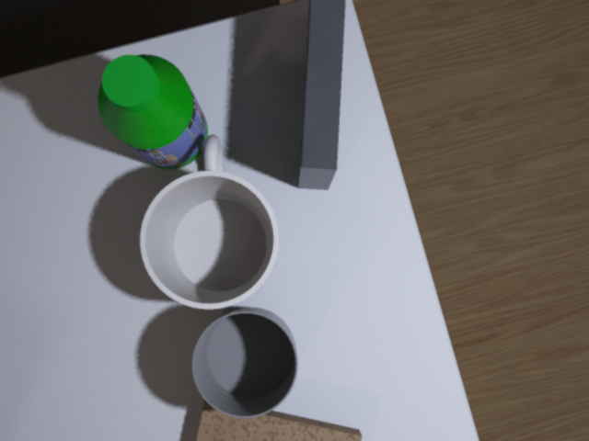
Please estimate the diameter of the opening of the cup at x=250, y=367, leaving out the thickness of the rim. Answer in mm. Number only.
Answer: 64
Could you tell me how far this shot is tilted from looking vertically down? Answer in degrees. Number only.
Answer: 5
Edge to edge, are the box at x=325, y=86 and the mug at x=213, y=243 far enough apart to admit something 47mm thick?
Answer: No.
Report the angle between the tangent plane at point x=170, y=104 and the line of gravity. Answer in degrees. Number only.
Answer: 30
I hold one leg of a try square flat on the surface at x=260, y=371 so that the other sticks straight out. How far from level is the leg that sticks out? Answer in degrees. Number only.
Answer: 90
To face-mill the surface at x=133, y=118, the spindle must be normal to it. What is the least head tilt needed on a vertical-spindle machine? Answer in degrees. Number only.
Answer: 60
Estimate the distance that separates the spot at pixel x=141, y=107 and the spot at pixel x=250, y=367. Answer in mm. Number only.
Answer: 211
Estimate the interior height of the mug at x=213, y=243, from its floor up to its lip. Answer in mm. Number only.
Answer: 71
